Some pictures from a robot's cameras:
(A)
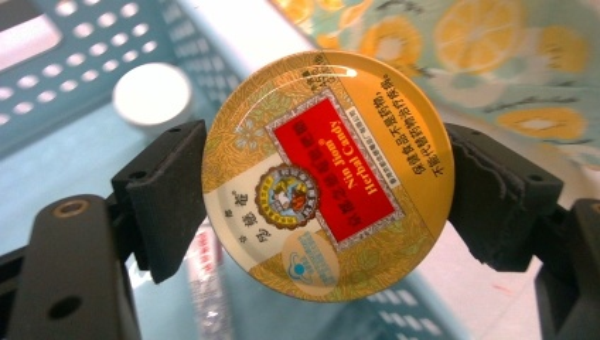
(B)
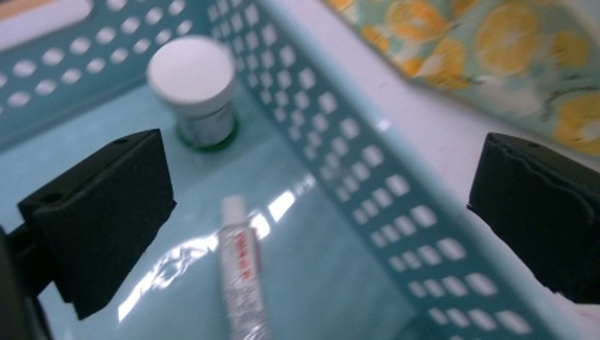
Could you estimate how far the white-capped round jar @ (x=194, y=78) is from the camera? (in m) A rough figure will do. roughly 0.15 m
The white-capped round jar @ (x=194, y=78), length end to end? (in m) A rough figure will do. roughly 0.06 m
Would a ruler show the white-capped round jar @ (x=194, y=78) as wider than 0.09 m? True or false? false
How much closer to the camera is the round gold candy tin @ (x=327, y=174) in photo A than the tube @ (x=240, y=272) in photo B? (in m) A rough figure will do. 0.07 m
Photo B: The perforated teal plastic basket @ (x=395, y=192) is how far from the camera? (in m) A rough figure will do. roughly 0.12 m
